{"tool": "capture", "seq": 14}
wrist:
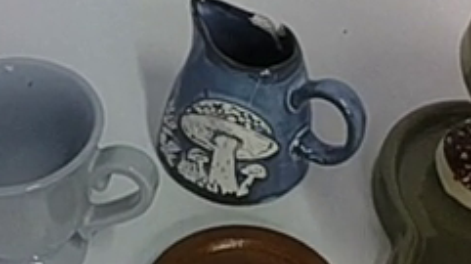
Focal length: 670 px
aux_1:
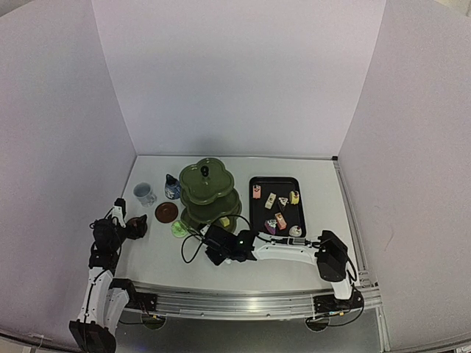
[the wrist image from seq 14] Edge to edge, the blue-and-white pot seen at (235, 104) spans 0.109 m.
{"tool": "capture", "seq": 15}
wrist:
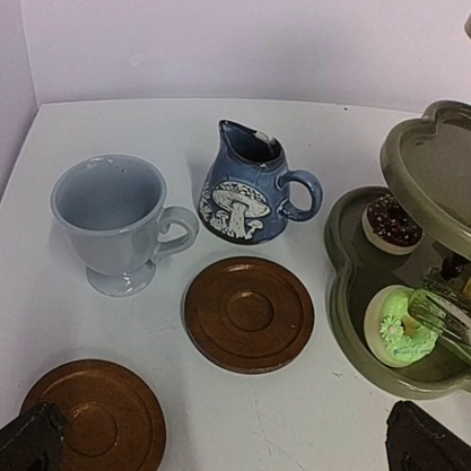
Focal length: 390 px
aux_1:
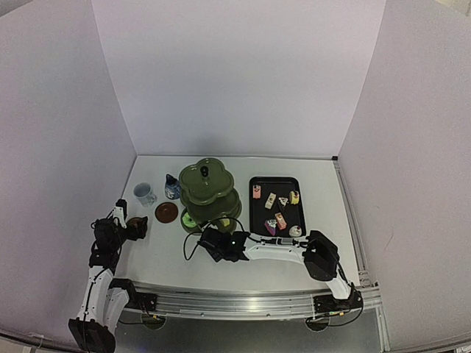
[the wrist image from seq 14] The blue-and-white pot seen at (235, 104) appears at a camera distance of 0.352 m.
